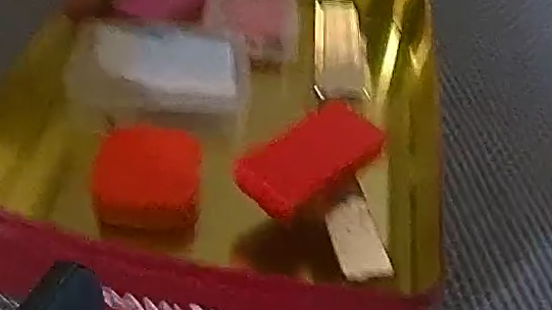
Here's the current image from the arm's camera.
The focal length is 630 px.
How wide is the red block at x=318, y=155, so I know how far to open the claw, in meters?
I'd estimate 0.035 meters.
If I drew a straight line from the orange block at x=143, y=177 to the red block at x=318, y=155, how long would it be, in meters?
0.076 meters or so.
